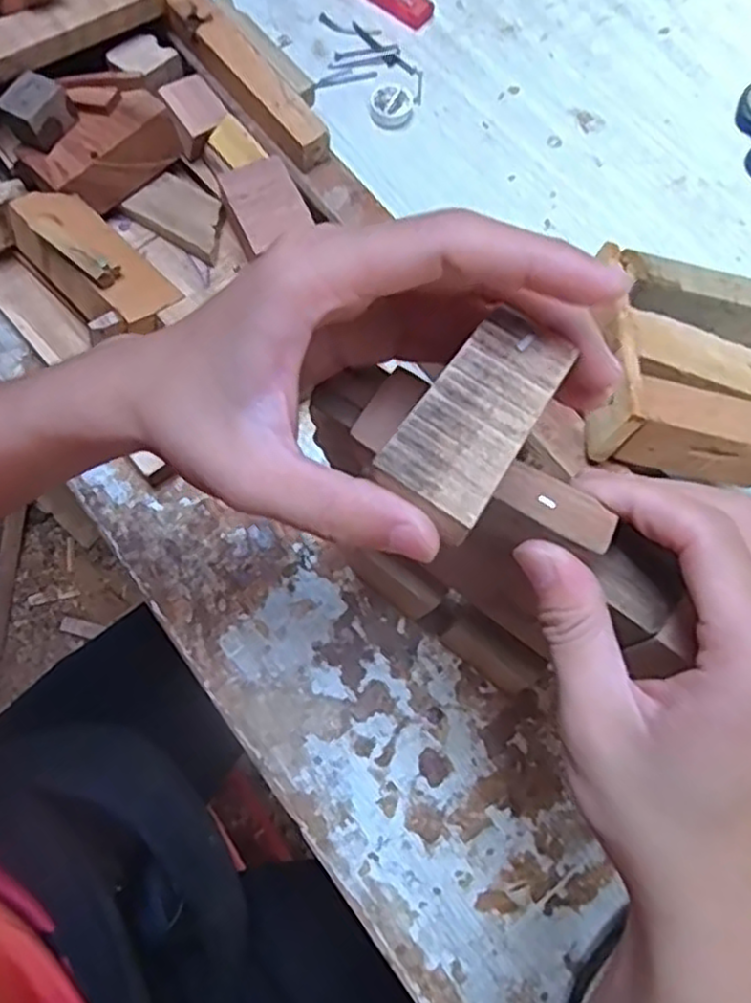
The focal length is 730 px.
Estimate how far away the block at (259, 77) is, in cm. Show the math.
Edges: (177, 2), (320, 163)
True span ≈ 13.8 cm
Apparent span = sqrt((320 - 177)^2 + (163 - 2)^2) = 215 px
Depth = focal length * true span / apparent span = 730 * 13.8 / 215 = 46.9 cm
